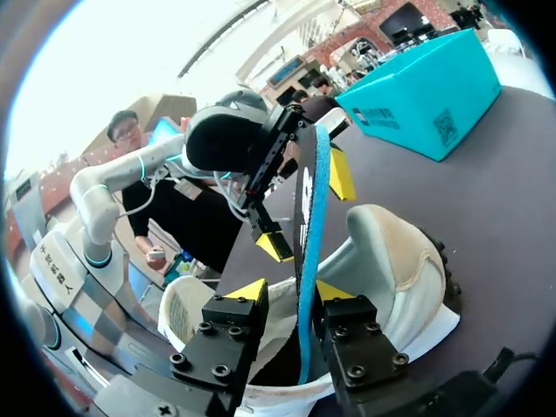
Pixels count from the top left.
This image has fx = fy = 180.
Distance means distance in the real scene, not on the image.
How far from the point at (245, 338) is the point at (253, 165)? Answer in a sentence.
I'd say 17.4 cm.
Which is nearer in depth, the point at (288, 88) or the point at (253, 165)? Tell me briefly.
Going with the point at (253, 165).
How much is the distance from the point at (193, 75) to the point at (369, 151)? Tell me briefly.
Roughly 799.4 cm in a straight line.
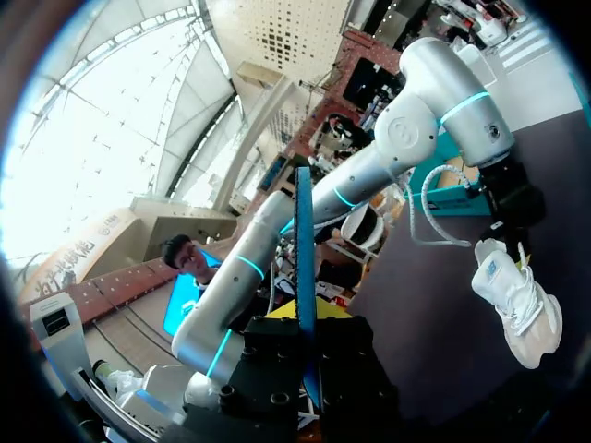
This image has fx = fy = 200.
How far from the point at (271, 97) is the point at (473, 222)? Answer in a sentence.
I'd say 745.6 cm.
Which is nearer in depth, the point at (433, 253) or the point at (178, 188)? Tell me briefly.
Going with the point at (433, 253).
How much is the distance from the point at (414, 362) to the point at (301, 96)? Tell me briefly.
Roughly 741.6 cm in a straight line.
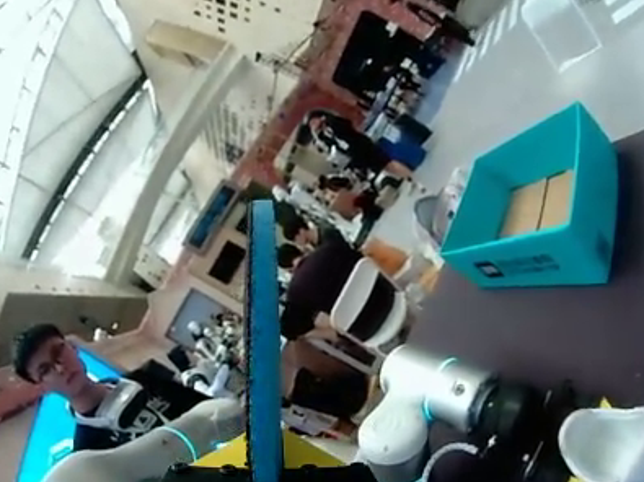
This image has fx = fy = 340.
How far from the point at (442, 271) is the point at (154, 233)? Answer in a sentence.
I'd say 757.6 cm.
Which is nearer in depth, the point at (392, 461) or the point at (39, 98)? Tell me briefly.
Going with the point at (392, 461).
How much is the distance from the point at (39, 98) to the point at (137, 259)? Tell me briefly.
Roughly 430.7 cm in a straight line.
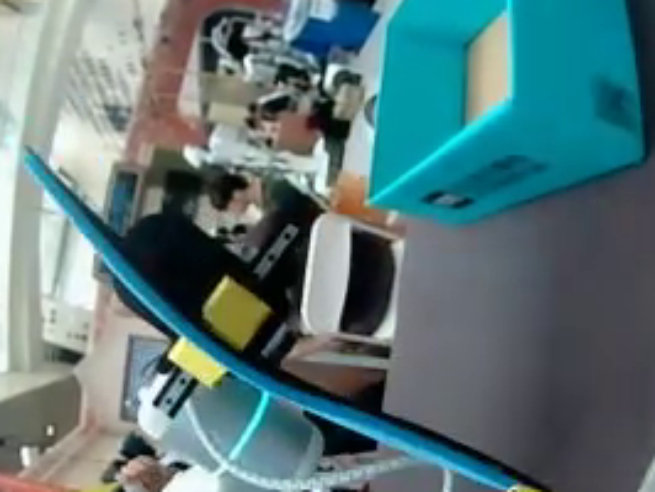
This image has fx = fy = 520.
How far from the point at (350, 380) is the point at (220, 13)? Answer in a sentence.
I'd say 504.3 cm.
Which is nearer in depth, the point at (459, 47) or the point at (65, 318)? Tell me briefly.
Going with the point at (459, 47).
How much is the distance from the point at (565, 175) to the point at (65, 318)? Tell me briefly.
Roughly 775.3 cm in a straight line.
